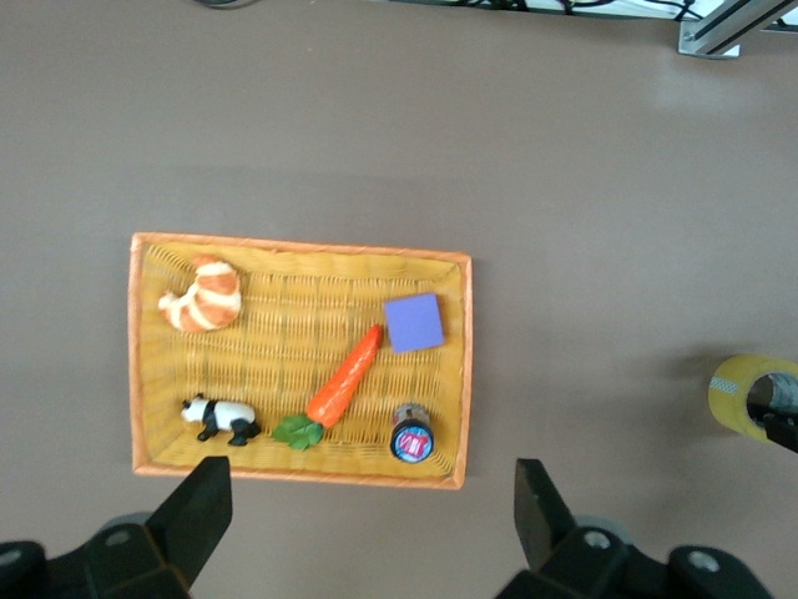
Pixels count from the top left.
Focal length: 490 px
How much is the width of the yellow-orange woven tray?
(A) 112.4 cm
(B) 55.8 cm
(C) 27.7 cm
(D) 226.6 cm
(C) 27.7 cm
Compute the real length of the yellow-orange woven tray.
(A) 63.3 cm
(B) 100.9 cm
(C) 39.7 cm
(C) 39.7 cm
Tell me how far it is between the yellow-orange woven tray near [312, 298] and the croissant near [208, 306].
(A) 5.9 cm
(B) 2.8 cm
(C) 1.3 cm
(D) 12.5 cm
(D) 12.5 cm
Please report the distance between the lens and the croissant.
(A) 56.6 cm
(B) 31.9 cm
(A) 56.6 cm
